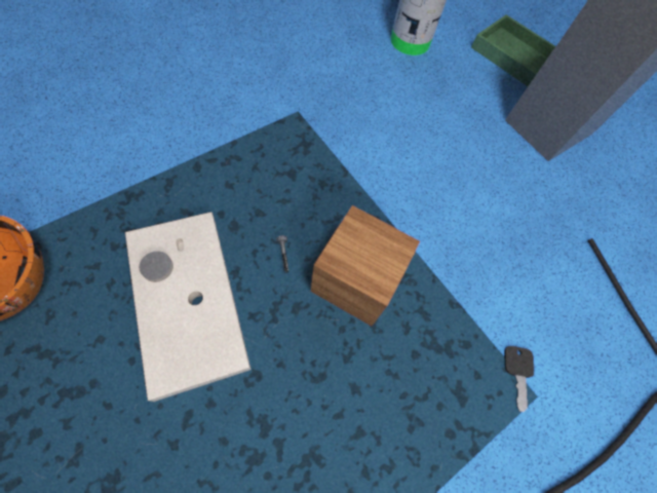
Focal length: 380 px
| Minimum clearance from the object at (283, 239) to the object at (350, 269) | 2.4 cm |
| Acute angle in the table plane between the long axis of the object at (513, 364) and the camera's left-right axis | 80 deg |
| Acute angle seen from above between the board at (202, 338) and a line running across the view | 71 deg |
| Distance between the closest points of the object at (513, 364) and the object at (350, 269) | 10.4 cm |
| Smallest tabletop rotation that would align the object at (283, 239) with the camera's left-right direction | 80 deg |
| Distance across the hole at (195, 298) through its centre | 1.2 cm |
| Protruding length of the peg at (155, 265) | 0.6 cm |
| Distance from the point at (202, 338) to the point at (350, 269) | 12.2 cm |
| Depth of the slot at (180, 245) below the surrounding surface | 0.7 cm |
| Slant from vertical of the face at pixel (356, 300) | 0 deg |
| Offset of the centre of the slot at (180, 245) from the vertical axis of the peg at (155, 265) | 2.5 cm |
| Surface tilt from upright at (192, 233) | 90 deg |
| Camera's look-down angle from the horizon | 64 deg |
